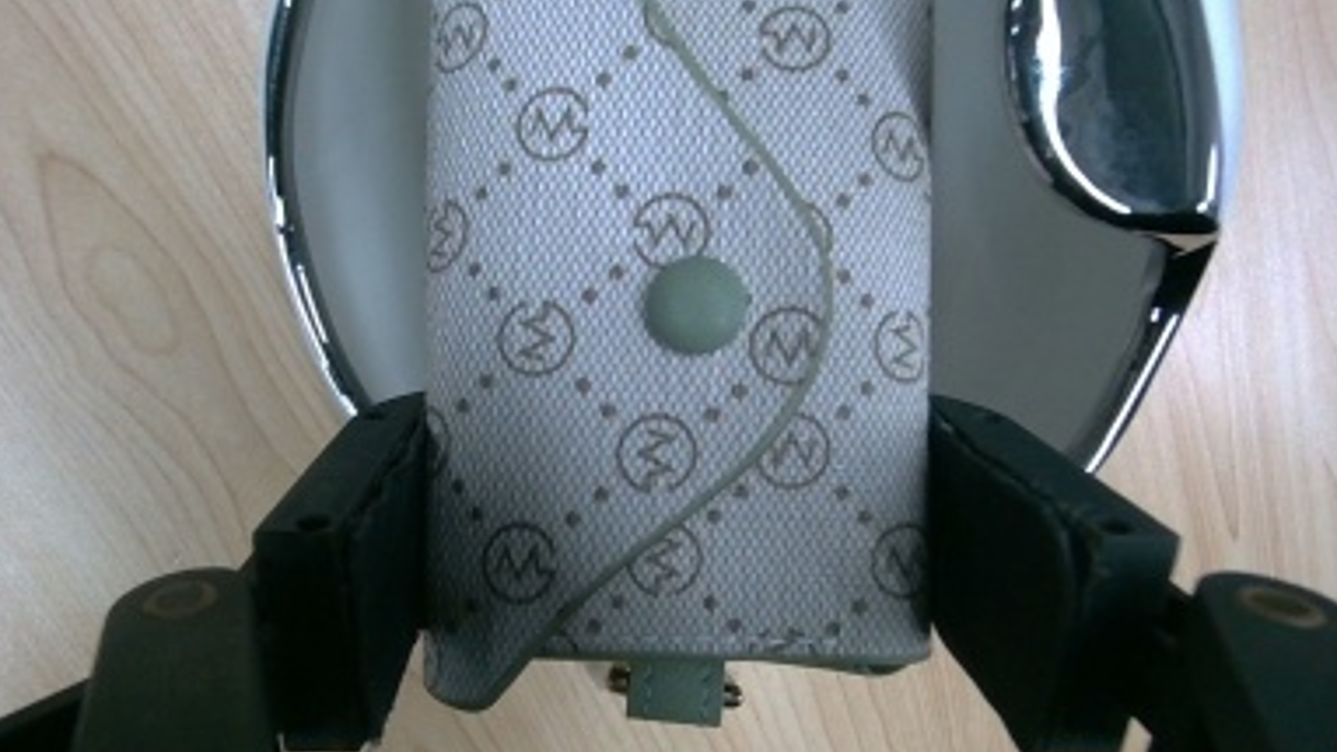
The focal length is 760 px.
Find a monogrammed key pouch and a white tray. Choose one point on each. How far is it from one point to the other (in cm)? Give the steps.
Monogrammed key pouch: pixel (677, 327), depth ~ 7.9 cm
White tray: pixel (362, 201), depth ~ 11.3 cm
Gap across the image ~ 4.9 cm
Depth gap = 11.3 - 7.9 = 3.4 cm
Distance = sqrt(gap across the image**2 + depth gap**2) = sqrt(4.9**2 + 3.4**2) = 6.0 cm
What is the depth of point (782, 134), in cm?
8.1
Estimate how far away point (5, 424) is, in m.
0.16
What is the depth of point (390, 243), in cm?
10.7
